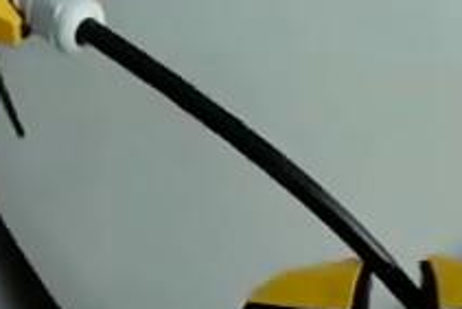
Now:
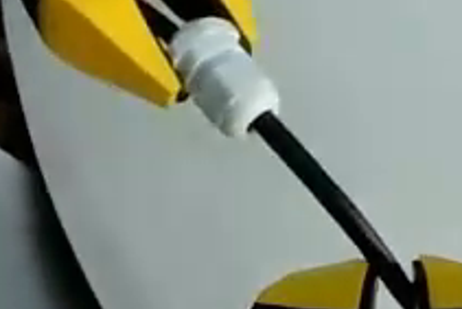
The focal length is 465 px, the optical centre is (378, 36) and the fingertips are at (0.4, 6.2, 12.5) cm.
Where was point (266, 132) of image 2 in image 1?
[111, 52]
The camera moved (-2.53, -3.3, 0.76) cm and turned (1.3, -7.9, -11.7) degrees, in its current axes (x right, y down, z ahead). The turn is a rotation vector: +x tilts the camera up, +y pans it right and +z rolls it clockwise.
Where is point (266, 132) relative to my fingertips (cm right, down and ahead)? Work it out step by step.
Same point in image 1: (111, 52)
Lens distortion: too large to triangulate
Depth ≈ 11.2 cm
Right of the camera = (x − centre x) × depth / focal length = (266 − 378) × 11.2 / 465 = -2.7 cm
Down from the camera = (y − centre y) × depth / focal length = (132 − 36) × 11.2 / 465 = 2.3 cm
Offset = (right, down, depth) − fingertips = (-2.7, 2.3, 11.2) − (0.4, 6.2, 12.5) = (-3.1, -3.9, -1.3) cm
Between the fingers? no
